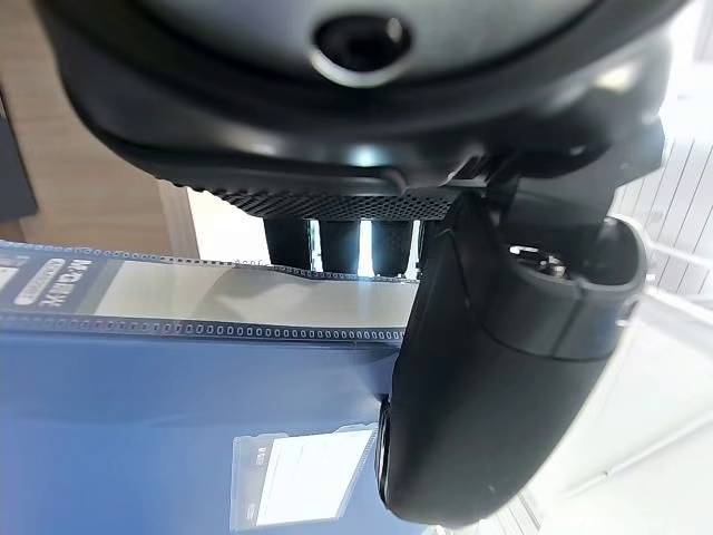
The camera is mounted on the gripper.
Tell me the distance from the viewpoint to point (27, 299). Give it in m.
0.085 m
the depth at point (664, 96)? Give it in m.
0.055 m
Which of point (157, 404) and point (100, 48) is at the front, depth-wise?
point (100, 48)
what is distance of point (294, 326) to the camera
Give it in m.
0.095 m
